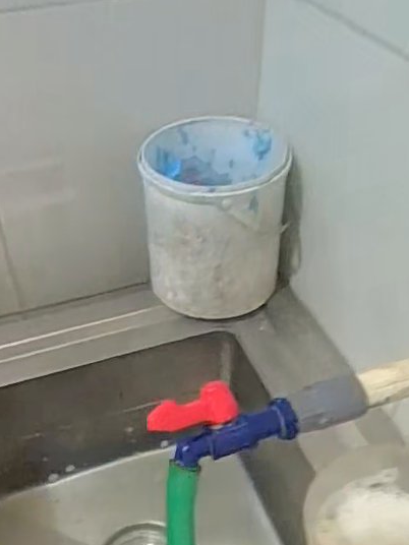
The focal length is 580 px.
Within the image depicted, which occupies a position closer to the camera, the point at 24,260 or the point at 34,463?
the point at 34,463

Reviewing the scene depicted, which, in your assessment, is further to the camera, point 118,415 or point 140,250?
point 140,250

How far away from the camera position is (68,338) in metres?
0.758

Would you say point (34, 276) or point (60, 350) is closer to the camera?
point (60, 350)

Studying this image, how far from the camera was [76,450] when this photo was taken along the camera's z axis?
2.659 feet

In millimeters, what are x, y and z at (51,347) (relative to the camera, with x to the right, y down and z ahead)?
(-202, 99, 748)

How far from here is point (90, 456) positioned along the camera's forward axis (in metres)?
0.820

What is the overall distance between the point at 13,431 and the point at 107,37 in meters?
0.535

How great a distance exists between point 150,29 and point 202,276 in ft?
1.043

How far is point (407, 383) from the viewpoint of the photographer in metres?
0.388

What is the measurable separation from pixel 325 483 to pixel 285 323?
30.4 cm

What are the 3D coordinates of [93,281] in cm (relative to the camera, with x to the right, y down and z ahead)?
(-18.6, 1.7, 96.3)

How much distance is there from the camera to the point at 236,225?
2.279 ft

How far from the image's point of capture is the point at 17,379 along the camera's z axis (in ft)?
2.333

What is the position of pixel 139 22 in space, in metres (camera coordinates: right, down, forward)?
(-0.081, -0.301, 0.767)

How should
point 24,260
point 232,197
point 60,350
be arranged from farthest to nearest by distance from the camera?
point 24,260 → point 60,350 → point 232,197

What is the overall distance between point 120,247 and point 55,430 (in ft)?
0.973

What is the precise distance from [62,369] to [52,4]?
0.429 metres

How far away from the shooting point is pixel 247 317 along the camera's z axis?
795mm

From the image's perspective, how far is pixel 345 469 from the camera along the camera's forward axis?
0.509 metres

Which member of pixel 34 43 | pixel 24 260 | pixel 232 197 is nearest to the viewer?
pixel 232 197

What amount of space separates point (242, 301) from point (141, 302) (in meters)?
0.142

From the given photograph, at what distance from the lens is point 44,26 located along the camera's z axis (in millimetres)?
782
